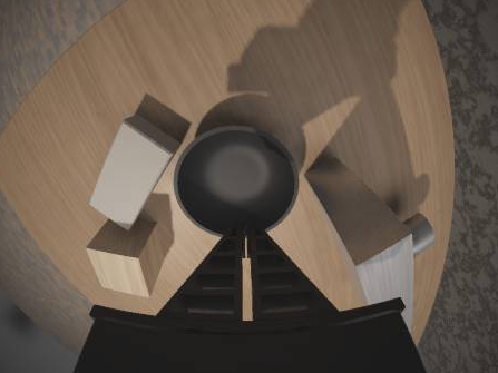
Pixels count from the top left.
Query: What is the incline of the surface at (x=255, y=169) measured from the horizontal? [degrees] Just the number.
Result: 0
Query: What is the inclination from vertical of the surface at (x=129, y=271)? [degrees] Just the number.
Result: 90
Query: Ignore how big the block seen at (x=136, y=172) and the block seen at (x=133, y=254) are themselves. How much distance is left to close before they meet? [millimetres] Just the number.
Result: 5
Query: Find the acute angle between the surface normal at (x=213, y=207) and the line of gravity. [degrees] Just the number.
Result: 48
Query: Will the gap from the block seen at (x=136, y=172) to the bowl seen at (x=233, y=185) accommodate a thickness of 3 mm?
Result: yes
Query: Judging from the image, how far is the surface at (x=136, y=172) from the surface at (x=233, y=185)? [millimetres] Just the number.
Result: 75
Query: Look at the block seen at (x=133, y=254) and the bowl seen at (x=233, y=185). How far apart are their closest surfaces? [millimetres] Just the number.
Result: 45
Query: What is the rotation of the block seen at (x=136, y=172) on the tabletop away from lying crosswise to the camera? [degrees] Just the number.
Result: 53
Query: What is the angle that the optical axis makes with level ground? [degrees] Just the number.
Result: 64
